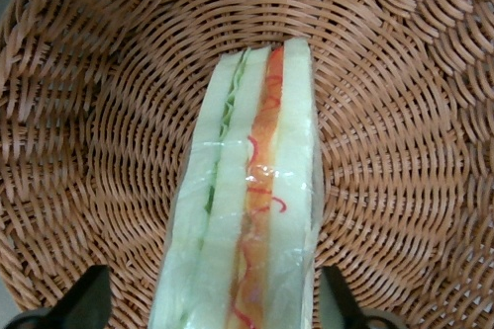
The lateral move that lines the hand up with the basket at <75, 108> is nine centimetres left.
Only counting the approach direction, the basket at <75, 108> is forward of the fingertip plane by seven centimetres.
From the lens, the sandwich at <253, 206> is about fourteen centimetres away.
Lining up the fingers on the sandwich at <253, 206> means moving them one centimetre right and four centimetres up.
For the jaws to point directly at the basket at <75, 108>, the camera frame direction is up.
